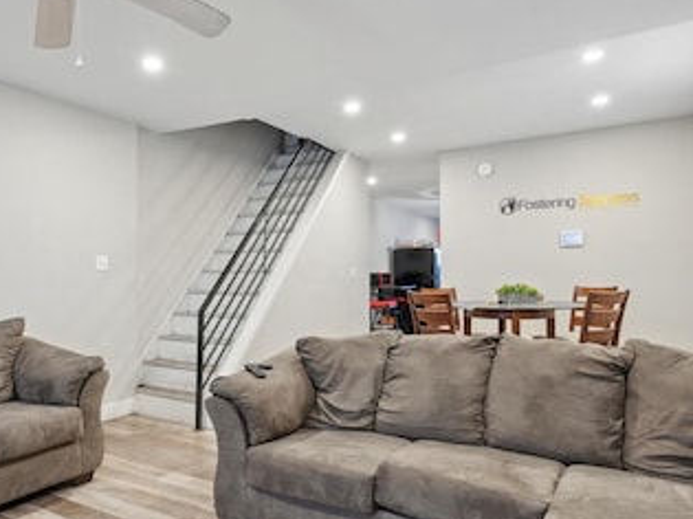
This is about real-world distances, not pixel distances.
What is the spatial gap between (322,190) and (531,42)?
3.36 metres

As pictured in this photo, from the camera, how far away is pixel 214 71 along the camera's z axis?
3.89m

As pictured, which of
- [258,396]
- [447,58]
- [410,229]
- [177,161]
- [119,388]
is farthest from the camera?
[410,229]

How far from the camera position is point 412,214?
41.0 ft

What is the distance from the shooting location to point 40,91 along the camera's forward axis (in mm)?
4040

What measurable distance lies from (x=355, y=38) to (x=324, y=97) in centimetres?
134

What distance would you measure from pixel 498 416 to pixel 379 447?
0.56 m

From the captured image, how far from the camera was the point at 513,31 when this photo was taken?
3.56 m

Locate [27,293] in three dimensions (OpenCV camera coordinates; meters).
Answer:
(-2.47, 0.26, 3.98)

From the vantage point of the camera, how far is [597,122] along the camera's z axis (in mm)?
6230

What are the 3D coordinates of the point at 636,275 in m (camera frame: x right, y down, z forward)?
(2.90, 0.18, 6.43)

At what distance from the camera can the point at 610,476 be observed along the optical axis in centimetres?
240

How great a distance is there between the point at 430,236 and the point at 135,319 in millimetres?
9721

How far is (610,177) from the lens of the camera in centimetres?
649

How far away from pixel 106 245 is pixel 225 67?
1.98 metres

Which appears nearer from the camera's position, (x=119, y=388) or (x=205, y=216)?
(x=119, y=388)

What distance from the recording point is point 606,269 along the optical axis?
6.55 m

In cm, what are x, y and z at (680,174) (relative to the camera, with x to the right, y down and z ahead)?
(319, -83, 620)

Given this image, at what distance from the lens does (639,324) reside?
6.41 meters

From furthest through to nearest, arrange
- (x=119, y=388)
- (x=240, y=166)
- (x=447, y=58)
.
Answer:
(x=240, y=166) > (x=119, y=388) > (x=447, y=58)

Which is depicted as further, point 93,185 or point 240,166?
point 240,166

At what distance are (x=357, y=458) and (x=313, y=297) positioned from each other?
13.7 feet
